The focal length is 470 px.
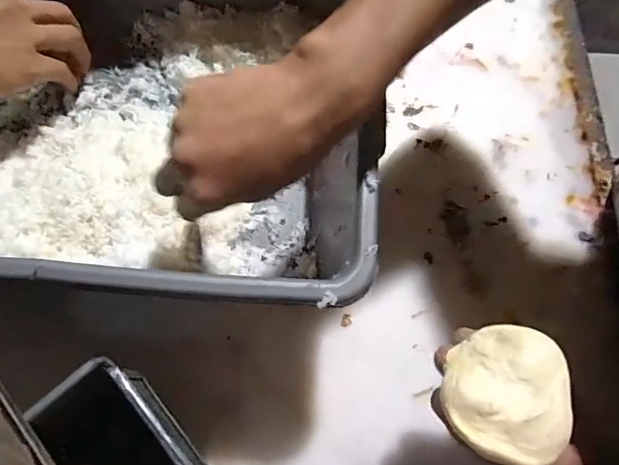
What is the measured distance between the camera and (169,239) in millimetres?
356

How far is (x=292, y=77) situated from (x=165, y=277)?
13.0 centimetres

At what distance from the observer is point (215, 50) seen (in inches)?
16.70

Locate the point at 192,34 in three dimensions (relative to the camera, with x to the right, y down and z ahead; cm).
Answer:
(-10.8, -18.2, 42.1)

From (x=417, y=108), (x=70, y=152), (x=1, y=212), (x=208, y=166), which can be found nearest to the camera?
(x=208, y=166)

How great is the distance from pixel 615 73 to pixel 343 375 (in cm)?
168.3

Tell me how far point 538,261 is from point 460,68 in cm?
19.9

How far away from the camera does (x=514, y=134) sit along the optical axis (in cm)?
46.0

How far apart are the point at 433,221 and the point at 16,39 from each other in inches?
14.39

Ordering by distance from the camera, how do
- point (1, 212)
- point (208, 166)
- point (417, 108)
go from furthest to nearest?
point (417, 108), point (1, 212), point (208, 166)

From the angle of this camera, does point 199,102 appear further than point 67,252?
No

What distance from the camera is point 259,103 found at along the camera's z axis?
0.787ft

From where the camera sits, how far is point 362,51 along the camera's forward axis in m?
0.241

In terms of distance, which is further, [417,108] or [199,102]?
[417,108]

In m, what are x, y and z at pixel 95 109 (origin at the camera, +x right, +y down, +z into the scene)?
(-0.195, -0.111, 0.410)

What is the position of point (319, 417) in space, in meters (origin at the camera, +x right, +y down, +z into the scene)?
(0.007, 0.144, 0.372)

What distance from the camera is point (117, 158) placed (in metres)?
0.367

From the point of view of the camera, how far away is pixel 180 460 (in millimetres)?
220

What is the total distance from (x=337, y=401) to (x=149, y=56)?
0.351 metres

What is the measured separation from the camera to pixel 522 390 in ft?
0.821

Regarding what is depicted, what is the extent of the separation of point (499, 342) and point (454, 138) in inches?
9.40

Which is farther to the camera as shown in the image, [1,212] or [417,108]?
[417,108]

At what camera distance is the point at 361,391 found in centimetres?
38.2
